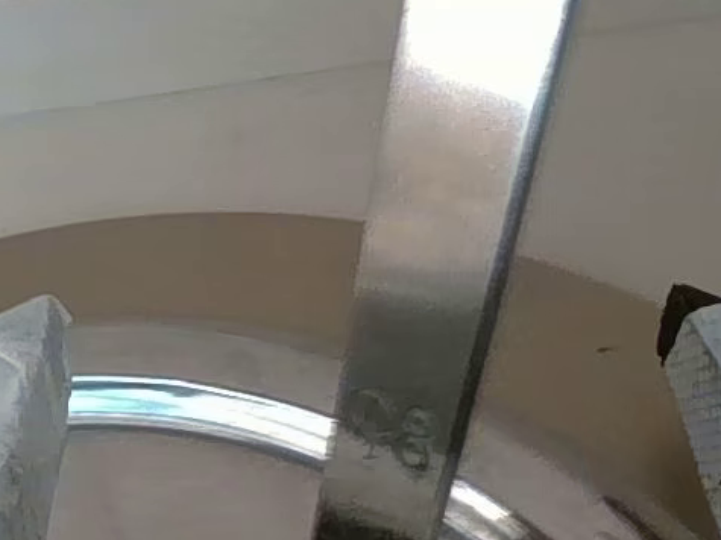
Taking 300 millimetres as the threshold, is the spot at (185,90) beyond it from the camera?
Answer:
No.
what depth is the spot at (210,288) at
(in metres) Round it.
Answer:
The camera is 0.16 metres from the spot at (210,288).
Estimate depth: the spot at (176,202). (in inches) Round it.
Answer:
Its depth is about 7 inches.
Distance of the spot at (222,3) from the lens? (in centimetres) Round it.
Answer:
Somewhere near 20 centimetres.
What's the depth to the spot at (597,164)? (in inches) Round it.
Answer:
It's about 7 inches away.
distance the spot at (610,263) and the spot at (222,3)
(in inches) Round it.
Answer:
It comes to 4 inches.
